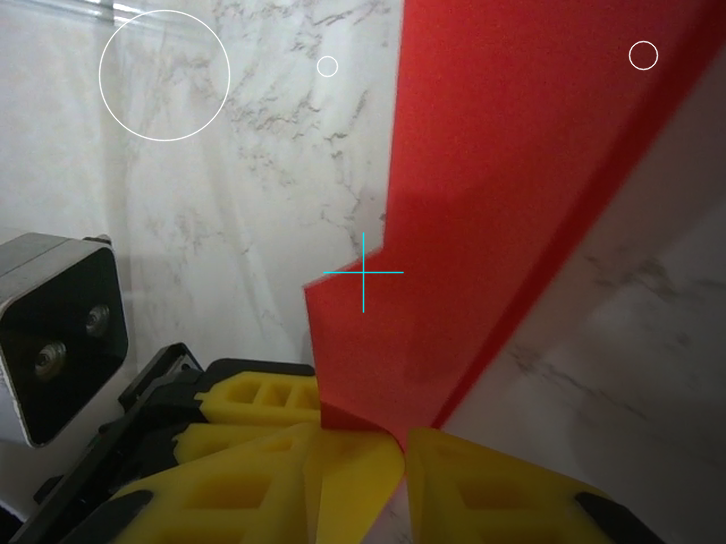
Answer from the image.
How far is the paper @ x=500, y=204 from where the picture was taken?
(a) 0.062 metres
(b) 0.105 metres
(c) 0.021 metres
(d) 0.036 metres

b

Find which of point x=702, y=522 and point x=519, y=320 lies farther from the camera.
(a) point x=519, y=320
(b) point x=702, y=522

a

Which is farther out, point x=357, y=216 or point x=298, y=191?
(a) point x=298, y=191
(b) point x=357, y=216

a

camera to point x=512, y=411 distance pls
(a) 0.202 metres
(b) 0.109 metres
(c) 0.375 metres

b

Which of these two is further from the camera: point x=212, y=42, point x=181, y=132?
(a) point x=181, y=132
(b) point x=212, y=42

a

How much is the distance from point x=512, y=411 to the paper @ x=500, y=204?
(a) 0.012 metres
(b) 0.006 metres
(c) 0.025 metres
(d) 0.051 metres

d

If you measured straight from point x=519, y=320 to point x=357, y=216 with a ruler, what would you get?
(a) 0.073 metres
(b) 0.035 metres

a

